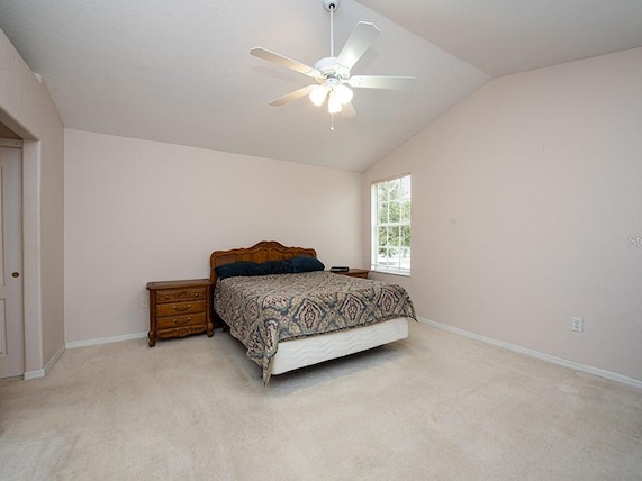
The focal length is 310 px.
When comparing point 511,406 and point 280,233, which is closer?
point 511,406

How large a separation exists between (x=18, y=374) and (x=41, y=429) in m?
1.17

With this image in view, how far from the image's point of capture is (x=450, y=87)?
3577mm

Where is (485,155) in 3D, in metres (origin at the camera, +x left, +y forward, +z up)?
(-1.98, 3.61, 1.02)

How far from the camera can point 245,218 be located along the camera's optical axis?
464 centimetres

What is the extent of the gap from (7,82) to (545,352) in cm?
507

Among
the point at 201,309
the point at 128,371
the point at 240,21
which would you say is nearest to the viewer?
the point at 240,21

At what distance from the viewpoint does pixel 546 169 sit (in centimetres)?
304

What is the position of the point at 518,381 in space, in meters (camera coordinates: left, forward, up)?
(-1.74, 2.62, -1.23)

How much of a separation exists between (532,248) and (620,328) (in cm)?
98

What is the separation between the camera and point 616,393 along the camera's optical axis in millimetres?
2376

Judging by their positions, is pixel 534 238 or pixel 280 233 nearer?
pixel 534 238

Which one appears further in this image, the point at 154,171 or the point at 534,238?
the point at 154,171

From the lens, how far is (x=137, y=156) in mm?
3953

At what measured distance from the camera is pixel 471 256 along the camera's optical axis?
3.79 m

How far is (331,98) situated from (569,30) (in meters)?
1.98

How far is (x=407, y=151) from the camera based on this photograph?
471 centimetres

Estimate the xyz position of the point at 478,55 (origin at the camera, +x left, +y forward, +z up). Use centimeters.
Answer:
(-156, 297, 183)

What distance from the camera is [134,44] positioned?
2.60 m

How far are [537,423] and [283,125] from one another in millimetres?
3856

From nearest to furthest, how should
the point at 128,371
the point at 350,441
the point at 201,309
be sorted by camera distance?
the point at 350,441, the point at 128,371, the point at 201,309

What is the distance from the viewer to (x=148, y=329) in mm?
4021

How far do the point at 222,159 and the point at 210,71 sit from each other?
159cm
